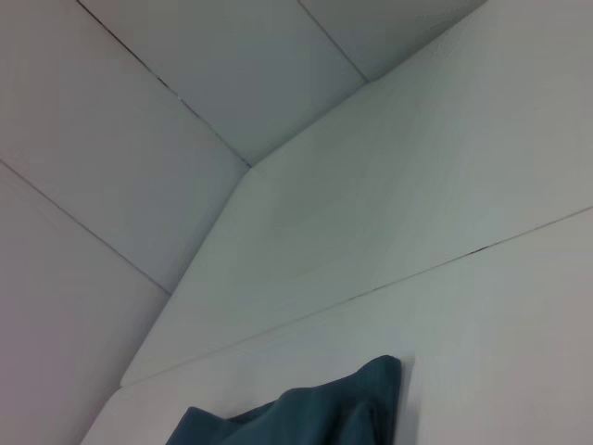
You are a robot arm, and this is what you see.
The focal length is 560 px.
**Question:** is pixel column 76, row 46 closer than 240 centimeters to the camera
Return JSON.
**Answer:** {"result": true}

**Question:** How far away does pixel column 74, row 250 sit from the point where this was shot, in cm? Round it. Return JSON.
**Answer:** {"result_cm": 100}

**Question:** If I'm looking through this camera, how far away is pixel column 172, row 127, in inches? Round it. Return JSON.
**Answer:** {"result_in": 47}

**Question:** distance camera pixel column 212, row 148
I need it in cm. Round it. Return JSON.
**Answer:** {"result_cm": 126}

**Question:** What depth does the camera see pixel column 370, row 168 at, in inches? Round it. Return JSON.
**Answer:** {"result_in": 31}

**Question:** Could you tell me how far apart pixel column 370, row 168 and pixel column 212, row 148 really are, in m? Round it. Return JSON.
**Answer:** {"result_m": 0.57}

